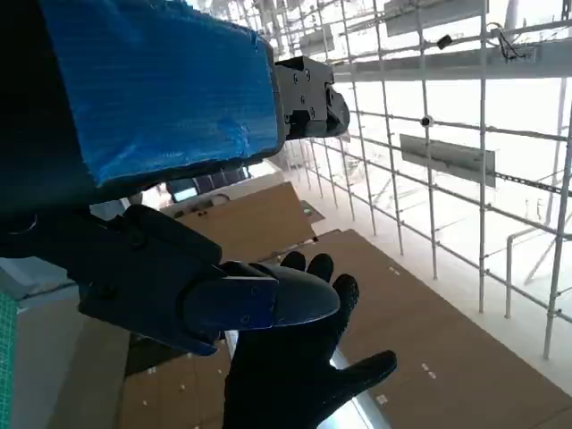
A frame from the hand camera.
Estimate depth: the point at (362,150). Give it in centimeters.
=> Maybe 432.3 cm.
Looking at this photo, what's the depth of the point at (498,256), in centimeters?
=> Roughly 292.0 cm.
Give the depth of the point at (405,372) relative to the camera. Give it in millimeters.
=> 2186 mm from the camera.
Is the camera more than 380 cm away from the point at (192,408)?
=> no
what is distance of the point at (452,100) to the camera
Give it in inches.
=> Estimated at 112.9 in.
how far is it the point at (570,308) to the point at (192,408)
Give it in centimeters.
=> It's about 266.7 cm.
